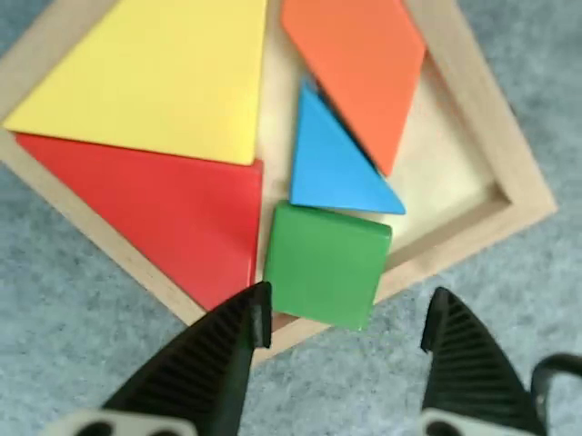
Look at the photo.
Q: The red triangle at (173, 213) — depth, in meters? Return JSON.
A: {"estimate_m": 0.123}
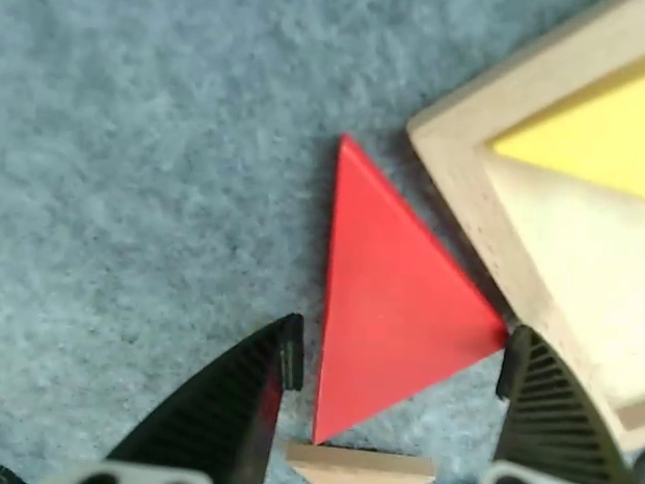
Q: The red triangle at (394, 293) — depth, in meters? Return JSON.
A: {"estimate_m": 0.105}
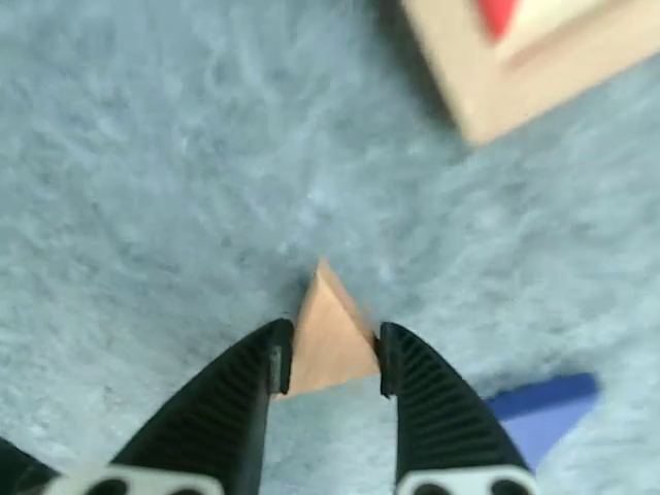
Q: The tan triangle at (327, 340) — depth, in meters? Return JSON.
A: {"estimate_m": 0.112}
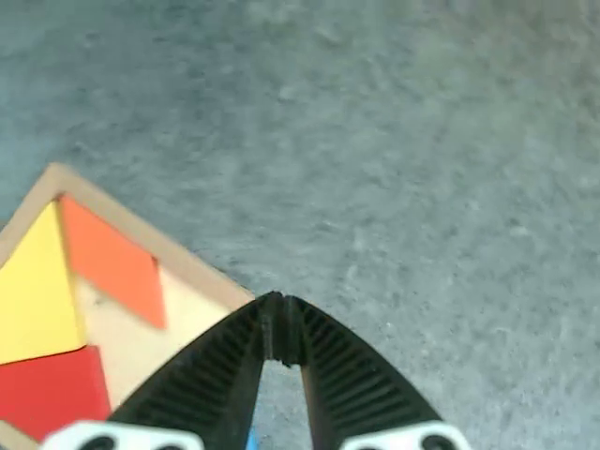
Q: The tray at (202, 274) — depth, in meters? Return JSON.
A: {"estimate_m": 0.201}
